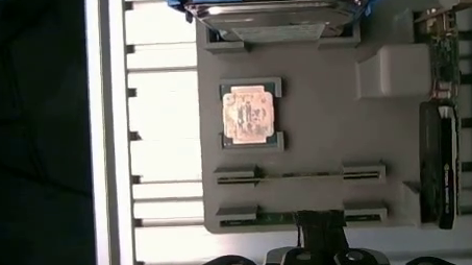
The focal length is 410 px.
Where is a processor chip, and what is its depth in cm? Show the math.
Position in the image: (248, 115)
Endpoints: (247, 85), (249, 142)
Size in the image = sqrt((249 - 247)**2 + (142 - 85)**2) = 57 px
Real size ~ 4.9 cm
Depth = focal length * real size / size in the image = 410 * 4.9 / 57 = 35.2 cm
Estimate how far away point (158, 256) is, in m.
0.374
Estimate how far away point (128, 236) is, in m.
0.373
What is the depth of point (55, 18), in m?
1.170
